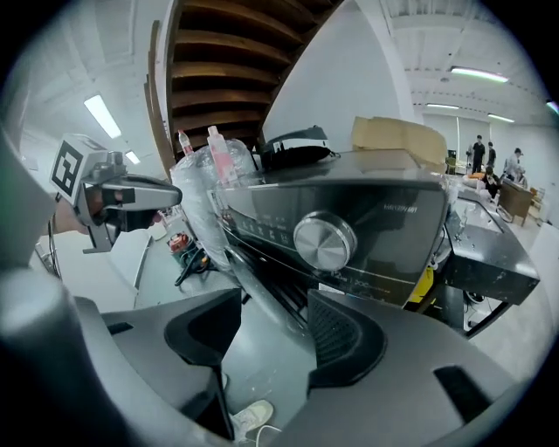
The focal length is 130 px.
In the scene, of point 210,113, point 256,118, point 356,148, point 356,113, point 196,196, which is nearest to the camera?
point 356,148

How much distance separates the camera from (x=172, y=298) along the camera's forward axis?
40.37 inches

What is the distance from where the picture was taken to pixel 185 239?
1.27 meters

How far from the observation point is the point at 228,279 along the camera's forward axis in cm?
117.3

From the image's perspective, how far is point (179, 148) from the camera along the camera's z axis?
112.2 centimetres

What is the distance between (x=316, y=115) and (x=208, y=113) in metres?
1.17

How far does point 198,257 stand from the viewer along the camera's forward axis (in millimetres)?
1340

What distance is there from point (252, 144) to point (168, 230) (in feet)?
10.30

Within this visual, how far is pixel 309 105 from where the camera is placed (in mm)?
1115

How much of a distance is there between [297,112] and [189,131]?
1.21 metres

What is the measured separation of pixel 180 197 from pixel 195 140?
1628 millimetres

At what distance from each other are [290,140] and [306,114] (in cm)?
57.1

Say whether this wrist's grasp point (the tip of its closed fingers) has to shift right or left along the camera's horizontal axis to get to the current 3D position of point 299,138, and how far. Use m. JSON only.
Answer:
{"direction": "right", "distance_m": 0.182}

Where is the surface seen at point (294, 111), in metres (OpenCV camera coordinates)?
(0.191, -1.303, 1.254)

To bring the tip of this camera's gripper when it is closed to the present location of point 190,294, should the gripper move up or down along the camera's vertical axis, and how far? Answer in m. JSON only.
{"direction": "down", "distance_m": 0.657}

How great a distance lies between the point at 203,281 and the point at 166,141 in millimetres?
1570

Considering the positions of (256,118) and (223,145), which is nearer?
(223,145)

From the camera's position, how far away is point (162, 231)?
2636 millimetres

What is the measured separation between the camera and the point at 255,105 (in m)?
1.28

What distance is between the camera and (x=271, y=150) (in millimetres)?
1169

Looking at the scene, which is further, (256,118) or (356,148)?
(256,118)

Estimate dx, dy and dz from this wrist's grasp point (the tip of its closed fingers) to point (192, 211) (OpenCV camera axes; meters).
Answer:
(-0.594, -0.131, 0.717)

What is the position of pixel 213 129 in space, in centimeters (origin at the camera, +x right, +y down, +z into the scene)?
(-23.4, -33.7, 38.7)

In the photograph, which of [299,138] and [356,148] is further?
[299,138]

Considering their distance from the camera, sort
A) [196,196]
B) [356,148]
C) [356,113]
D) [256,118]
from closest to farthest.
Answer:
[356,148]
[196,196]
[356,113]
[256,118]

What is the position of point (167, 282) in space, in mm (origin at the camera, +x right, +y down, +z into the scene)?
(-1344, 722, 1225)

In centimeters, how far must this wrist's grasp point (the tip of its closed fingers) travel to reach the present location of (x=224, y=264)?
95.4
